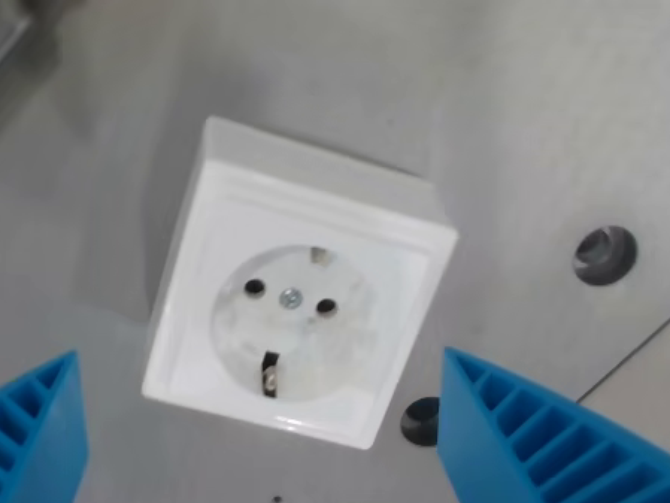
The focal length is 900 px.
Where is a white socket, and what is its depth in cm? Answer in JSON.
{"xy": [308, 257], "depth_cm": 22.1}
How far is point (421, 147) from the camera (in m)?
0.246
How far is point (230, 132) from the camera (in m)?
0.229
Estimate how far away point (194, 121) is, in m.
0.241
